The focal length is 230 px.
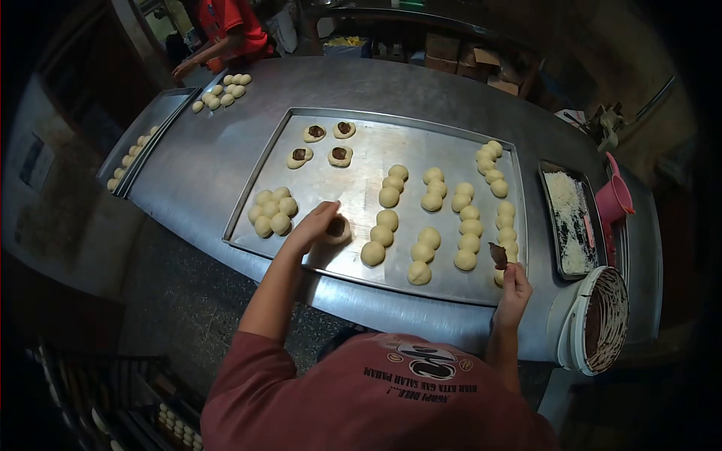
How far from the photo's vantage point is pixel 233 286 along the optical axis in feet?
4.666

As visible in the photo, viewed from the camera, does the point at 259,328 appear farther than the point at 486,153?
No

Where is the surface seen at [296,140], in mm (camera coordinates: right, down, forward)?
(-163, -221, 607)

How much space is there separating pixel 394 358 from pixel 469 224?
0.332 meters

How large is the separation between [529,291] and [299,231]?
0.384m

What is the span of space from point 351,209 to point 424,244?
0.176m

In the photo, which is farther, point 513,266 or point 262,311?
point 262,311

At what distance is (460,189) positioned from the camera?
1.598 ft

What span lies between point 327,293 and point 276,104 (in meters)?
0.660

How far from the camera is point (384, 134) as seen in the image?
596mm

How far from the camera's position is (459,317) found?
40.3 centimetres

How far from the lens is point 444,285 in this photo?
1.404 feet

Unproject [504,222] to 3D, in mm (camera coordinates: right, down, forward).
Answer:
(336, 7, 441)

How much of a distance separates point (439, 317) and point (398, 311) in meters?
0.086

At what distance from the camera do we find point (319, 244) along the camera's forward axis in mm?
478

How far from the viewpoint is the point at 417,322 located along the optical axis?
16.11 inches

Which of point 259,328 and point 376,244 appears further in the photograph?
point 376,244

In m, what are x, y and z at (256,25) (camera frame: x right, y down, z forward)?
(-0.508, -1.002, 0.791)

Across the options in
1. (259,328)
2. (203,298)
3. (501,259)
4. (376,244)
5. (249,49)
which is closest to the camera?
(501,259)

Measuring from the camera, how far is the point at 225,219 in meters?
0.554

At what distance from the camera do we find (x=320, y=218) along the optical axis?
403 mm

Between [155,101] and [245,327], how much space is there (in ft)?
5.206

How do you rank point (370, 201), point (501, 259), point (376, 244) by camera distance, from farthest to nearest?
point (370, 201), point (376, 244), point (501, 259)
